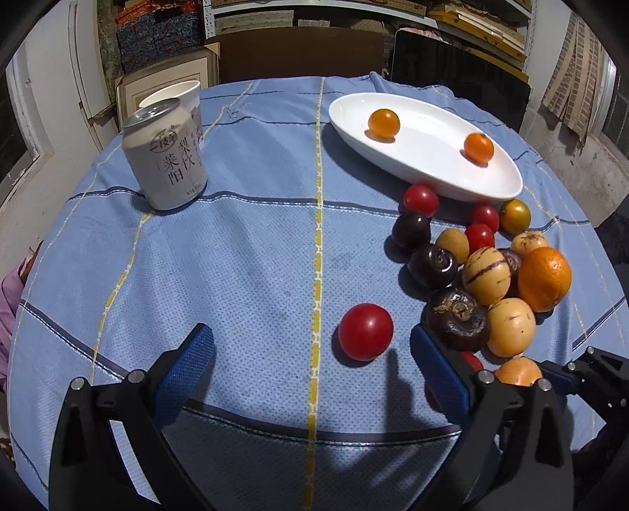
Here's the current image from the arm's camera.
If the camera pans steadily, which direction, left or right, keeps the paper cup at (x=188, y=91) in view the longest?
Left
If the image were flipped top-to-bottom, would the paper cup at (x=188, y=91) lie to the right or left of the small red tomato at (x=365, y=329)?
Left
